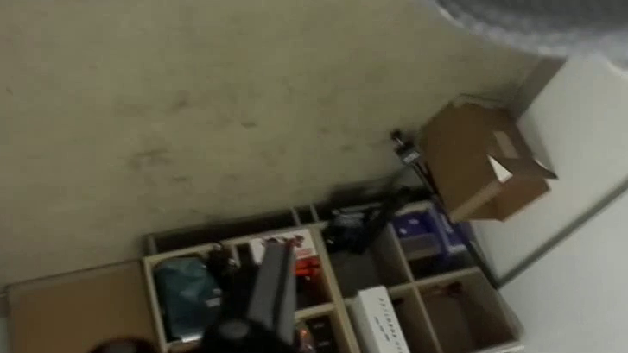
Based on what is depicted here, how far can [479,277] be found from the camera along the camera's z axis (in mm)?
2564

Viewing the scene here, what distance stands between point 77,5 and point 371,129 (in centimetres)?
119.0

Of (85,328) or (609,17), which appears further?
(85,328)

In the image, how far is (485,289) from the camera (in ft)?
8.32

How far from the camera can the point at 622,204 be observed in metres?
1.85

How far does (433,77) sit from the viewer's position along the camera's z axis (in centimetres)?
223.5

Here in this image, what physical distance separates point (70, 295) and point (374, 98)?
4.954 ft

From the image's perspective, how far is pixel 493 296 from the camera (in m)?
2.50

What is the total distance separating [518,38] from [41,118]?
6.143ft

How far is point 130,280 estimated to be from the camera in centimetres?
273.3

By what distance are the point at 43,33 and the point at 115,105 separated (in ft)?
1.10

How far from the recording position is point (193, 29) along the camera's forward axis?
1.72 m

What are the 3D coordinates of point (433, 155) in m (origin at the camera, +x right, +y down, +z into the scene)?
(0.469, -0.081, 2.468)

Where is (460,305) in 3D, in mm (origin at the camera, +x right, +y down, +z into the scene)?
(621, 544, 2632)

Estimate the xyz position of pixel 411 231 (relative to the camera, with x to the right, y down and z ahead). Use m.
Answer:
(0.421, 0.238, 2.701)

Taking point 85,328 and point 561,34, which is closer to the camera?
point 561,34

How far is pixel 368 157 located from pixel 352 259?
0.50 m

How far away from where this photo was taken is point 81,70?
1.72 meters

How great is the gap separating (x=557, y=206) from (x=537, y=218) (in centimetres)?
12.1

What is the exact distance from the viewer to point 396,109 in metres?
2.35
